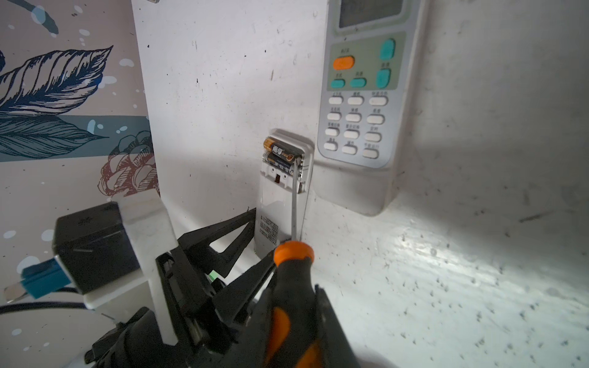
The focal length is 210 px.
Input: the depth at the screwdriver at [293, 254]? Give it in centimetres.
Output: From the viewpoint of this photo, the screwdriver at [293, 254] is 9.5 centimetres away.
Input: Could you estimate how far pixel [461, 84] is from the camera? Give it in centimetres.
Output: In camera coordinates, pixel [461, 84] has a depth of 10.0 centimetres.
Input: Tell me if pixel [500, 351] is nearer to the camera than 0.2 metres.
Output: Yep.
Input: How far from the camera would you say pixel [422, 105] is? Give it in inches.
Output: From the viewpoint of this photo, pixel [422, 105] is 4.4 inches away.
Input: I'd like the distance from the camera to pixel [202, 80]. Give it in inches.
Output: Pixel [202, 80] appears at a camera distance of 10.8 inches.
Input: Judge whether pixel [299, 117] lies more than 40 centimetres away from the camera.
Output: Nope.
